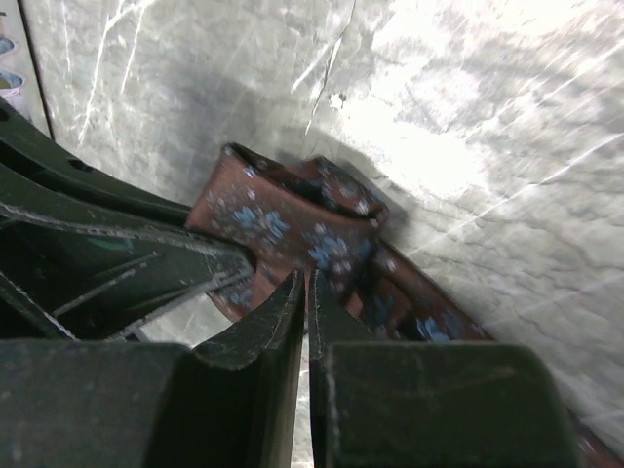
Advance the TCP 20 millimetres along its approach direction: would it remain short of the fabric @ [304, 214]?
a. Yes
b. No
b. No
